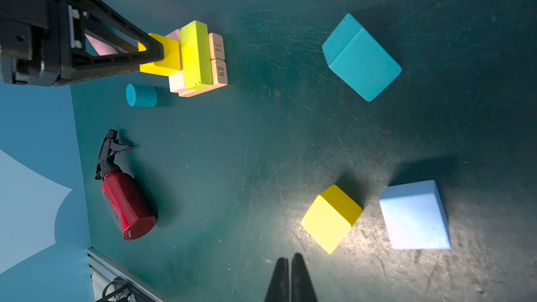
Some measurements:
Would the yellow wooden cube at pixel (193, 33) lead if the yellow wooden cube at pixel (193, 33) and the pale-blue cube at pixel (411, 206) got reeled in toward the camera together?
No.
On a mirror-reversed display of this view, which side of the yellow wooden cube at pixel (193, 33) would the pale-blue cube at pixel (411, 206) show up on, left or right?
Left.
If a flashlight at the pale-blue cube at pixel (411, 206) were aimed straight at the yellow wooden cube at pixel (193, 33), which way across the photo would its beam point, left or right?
Left.
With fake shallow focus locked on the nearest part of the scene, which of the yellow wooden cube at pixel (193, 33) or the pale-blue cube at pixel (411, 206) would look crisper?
The pale-blue cube.
